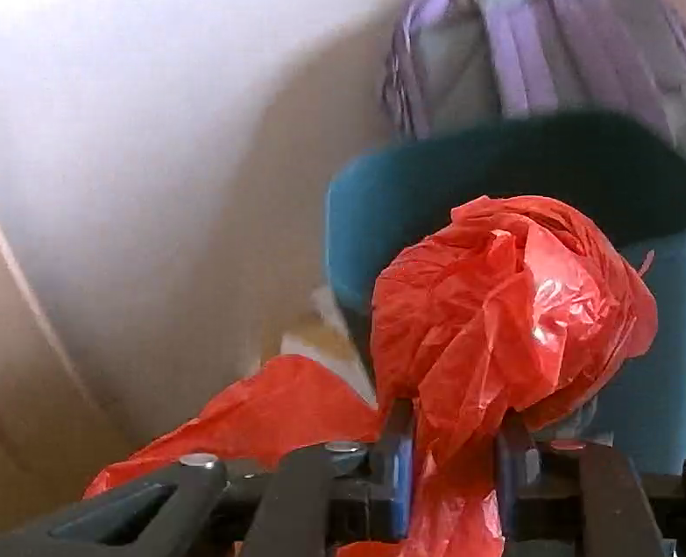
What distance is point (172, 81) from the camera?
2.291ft

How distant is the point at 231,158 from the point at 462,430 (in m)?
0.670

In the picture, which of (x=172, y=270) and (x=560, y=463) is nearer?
(x=560, y=463)

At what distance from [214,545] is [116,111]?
0.705 meters

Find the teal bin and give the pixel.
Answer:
(670,305)

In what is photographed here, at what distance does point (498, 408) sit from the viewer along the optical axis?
0.393 feet

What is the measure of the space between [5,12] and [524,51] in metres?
0.573

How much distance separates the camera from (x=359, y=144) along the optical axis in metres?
0.761

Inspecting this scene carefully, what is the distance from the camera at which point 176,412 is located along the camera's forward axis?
91.6cm

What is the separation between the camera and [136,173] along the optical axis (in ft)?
2.438

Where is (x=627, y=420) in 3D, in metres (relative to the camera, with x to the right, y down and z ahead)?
(0.157, 0.082, 0.335)

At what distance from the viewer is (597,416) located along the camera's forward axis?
1.083 ft

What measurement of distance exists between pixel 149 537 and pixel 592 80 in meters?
0.634

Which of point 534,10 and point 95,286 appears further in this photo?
point 95,286

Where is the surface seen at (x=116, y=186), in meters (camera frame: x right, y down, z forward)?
(-0.275, -0.107, 0.747)

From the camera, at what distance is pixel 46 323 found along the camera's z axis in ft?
2.406

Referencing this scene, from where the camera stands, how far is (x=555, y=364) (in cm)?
11.9

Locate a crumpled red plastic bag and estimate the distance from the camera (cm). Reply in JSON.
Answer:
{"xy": [508, 305], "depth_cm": 12.1}

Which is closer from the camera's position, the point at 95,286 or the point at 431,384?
the point at 431,384
